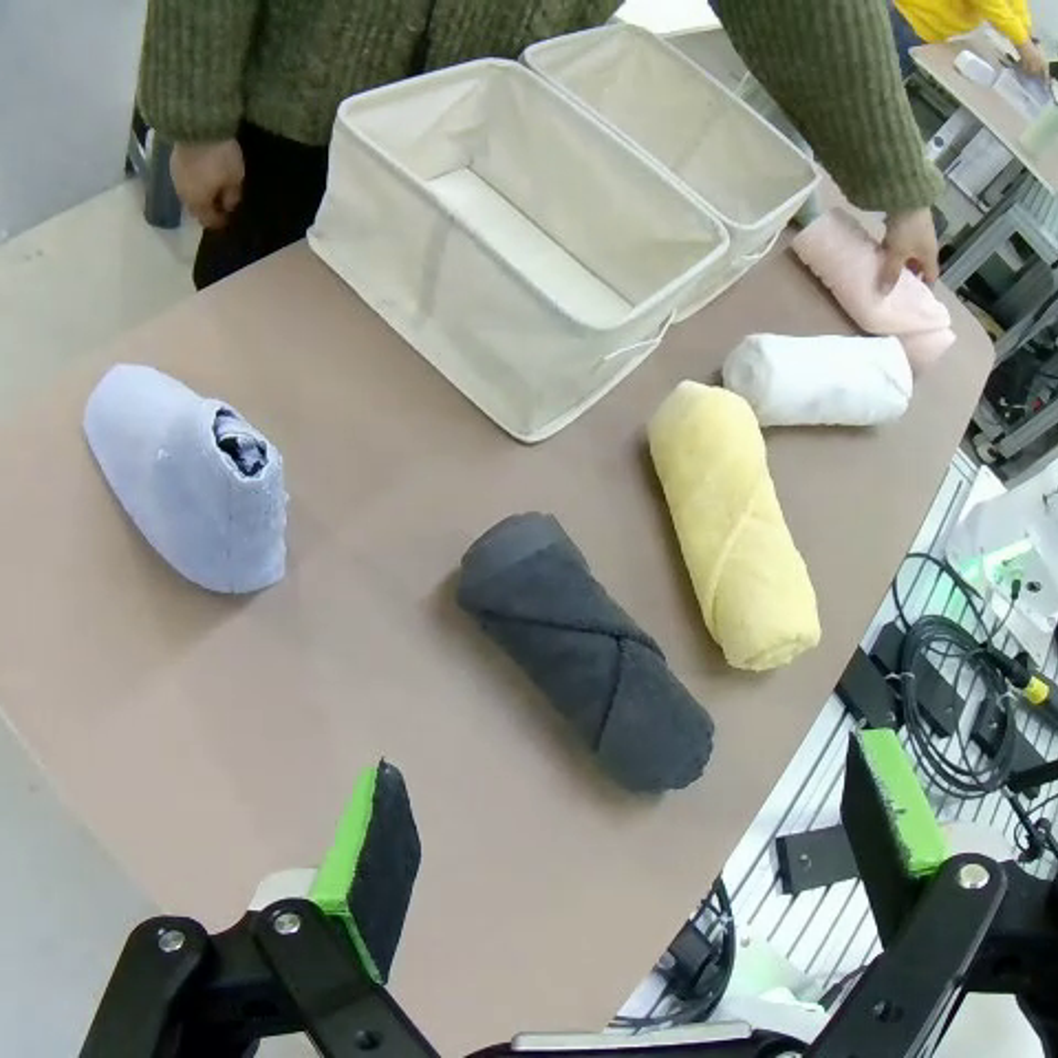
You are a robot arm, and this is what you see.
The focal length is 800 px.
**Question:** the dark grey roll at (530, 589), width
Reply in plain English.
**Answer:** Around 2.8 in, I'd say.

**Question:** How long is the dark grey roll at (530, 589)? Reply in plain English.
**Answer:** 8.3 in or so.

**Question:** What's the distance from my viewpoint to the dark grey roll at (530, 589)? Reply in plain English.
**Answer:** Approximately 19.6 in.

